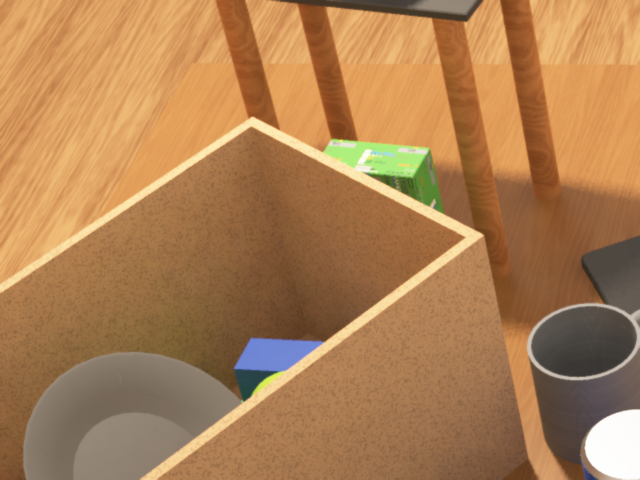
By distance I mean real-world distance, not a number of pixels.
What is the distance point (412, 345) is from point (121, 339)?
0.900ft

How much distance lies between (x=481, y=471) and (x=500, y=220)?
10.27 inches

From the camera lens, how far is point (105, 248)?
151.7 centimetres

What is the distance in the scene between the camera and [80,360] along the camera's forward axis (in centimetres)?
154.2

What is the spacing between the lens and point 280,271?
1651mm

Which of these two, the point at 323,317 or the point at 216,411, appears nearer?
the point at 216,411

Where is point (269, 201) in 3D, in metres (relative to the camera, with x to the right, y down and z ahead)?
(-0.040, -0.031, 1.613)

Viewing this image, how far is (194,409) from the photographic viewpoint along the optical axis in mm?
1489

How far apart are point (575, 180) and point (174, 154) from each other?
1.328ft

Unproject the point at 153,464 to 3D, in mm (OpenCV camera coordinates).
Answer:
(-121, 163, 1458)

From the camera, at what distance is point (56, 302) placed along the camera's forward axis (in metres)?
1.50

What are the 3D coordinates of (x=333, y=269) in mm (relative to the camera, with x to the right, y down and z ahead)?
(11, 23, 1597)

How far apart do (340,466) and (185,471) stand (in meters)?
0.14

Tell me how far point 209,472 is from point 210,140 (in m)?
0.70

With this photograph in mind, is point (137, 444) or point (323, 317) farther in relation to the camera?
point (323, 317)

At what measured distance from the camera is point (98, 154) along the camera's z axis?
308.0cm

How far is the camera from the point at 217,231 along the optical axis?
5.208 ft

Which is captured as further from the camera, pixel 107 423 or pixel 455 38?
pixel 455 38

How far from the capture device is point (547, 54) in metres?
3.04

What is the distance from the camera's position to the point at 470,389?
145.7cm

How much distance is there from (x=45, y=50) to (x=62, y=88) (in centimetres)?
13.4
